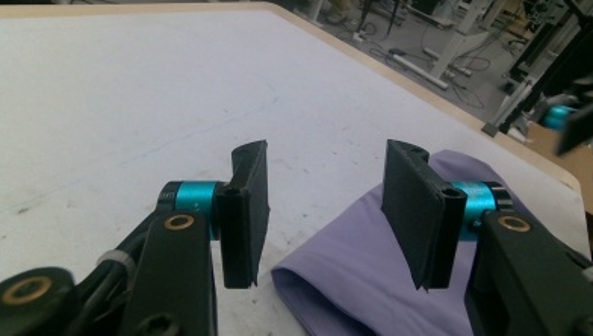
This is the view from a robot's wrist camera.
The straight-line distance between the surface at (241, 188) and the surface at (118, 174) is fifteen centimetres.
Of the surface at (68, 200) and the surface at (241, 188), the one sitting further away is the surface at (68, 200).
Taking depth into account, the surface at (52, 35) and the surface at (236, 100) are seventeen centimetres apart.
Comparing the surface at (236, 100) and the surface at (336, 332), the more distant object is the surface at (236, 100).
